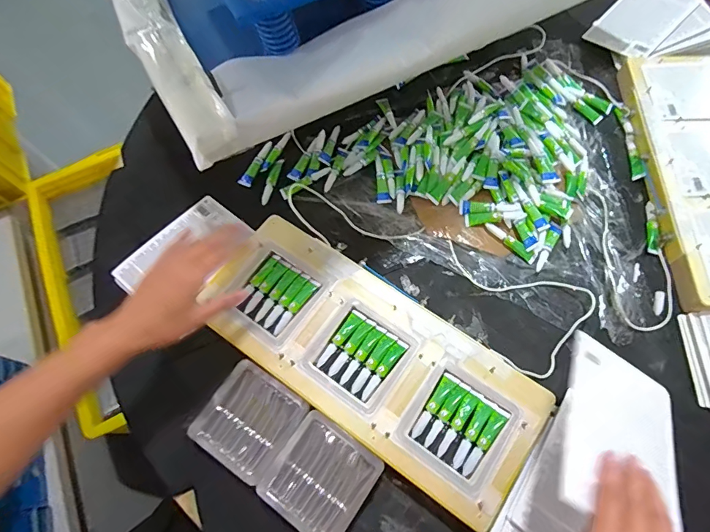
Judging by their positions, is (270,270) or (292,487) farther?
(270,270)

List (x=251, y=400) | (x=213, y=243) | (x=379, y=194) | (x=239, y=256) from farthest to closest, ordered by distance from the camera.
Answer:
(x=379, y=194) > (x=239, y=256) > (x=251, y=400) > (x=213, y=243)

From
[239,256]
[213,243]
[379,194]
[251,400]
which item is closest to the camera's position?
[213,243]

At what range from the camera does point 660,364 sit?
1.647 ft

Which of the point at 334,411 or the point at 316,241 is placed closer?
the point at 334,411

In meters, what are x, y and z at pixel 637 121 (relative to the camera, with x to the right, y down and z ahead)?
(0.431, -0.220, 0.615)

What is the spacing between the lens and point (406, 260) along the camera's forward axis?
0.59 metres

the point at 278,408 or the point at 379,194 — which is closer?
the point at 278,408

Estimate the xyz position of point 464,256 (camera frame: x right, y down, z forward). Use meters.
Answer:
(0.154, -0.013, 0.580)

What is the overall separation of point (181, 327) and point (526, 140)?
1.746 ft

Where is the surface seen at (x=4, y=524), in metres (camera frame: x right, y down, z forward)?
(-0.474, 0.351, 0.610)

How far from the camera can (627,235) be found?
57.3cm

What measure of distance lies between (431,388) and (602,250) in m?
0.32

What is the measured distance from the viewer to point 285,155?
0.67m

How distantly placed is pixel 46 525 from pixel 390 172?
72.9 centimetres

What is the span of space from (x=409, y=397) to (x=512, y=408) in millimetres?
116

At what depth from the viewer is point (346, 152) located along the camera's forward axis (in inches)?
25.92

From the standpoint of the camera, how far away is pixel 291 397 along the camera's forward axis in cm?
50.3

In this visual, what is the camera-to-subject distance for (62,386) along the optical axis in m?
0.39

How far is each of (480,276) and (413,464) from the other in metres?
0.25

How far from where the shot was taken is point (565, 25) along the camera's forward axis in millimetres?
719

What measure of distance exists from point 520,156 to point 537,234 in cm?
12.4

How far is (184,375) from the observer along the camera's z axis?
0.83 m
